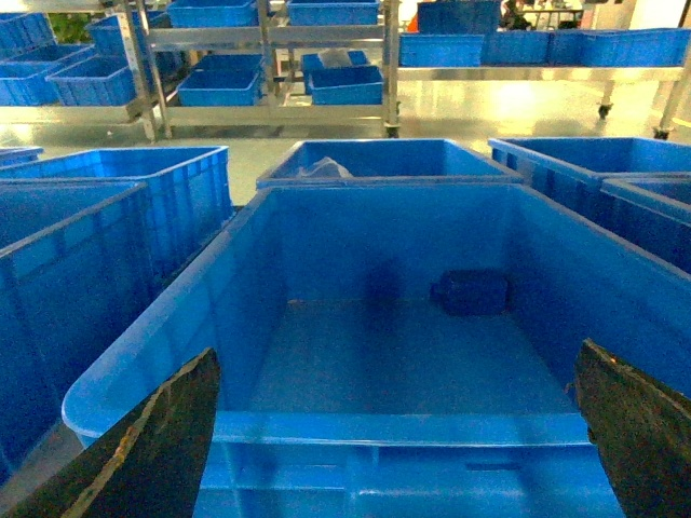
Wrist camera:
Input: The surface at (209,404): less than 5 cm from camera? (yes/no)
Output: no
Input: Is the camera closer to the surface at (334,487) than to the surface at (125,250)? (yes/no)
Output: yes
Input: How do the surface at (663,338) and the surface at (18,430) compare, which is closer to the camera?
Output: the surface at (663,338)
Input: Depth reading at the surface at (130,254)? Use centimetres. No need to be exact.
Output: 53 cm
